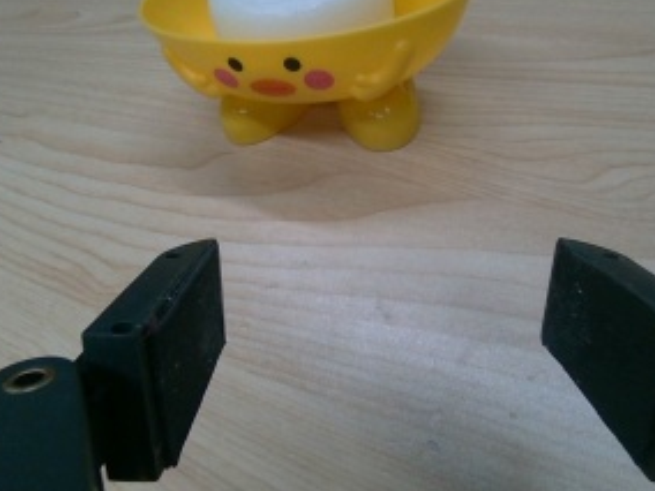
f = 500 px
Question: Depth estimate for the spot at (563, 137), please. A rough figure will do.
Answer: 0.18 m

Question: How far from the camera would you say the spot at (420, 100) is? A rough figure will do.
Answer: 0.21 m

Question: How far are the spot at (146, 459) and the spot at (204, 84) from each other? A rough figure will do.
Answer: 0.15 m

Question: Find the distance between the spot at (420, 100) and the spot at (630, 42). A rough figure will do.
Answer: 0.09 m

Question: Work out how far the spot at (12, 150) is from the camera's viewpoint. A rough figure will do.
Answer: 0.26 m

Question: distance the spot at (455, 107) and the spot at (12, 150)
A rough figure will do.
Answer: 0.22 m

Question: The spot at (204, 84) is how far from the camera? A rough figure will do.
Answer: 0.19 m

Question: What's the distance to the spot at (455, 107) from the camera position? A rough figure will do.
Answer: 0.21 m

